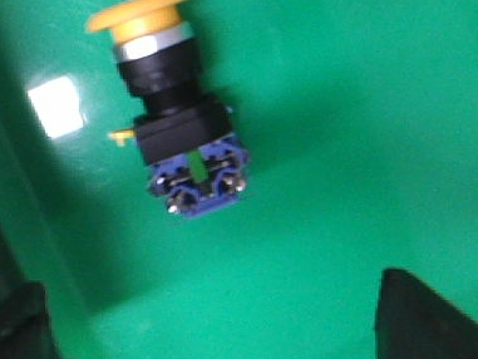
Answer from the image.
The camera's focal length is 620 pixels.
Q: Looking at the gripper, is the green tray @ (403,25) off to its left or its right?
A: right
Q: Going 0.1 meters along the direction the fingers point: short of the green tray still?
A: yep
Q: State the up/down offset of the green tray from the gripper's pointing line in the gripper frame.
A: up: 0.03 meters
